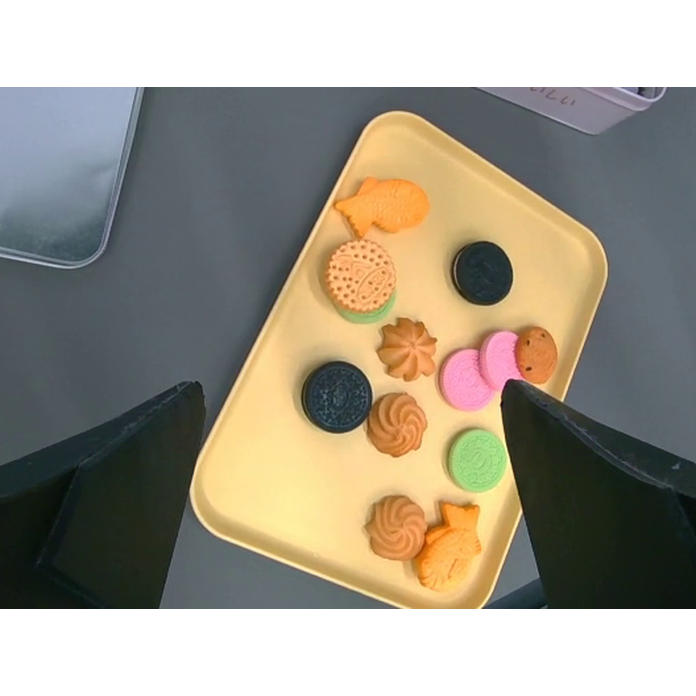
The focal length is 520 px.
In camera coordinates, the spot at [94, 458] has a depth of 9 cm.
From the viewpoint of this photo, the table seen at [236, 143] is 33 cm away.
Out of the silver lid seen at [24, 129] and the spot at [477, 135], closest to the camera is the silver lid seen at [24, 129].
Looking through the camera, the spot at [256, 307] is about 33 cm away.
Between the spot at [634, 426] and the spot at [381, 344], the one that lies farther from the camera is the spot at [634, 426].
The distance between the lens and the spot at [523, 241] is 39 cm.
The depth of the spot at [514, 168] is 39 cm.
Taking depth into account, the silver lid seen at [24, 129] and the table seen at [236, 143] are 12 cm apart.
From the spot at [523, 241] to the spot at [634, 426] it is 18 cm.
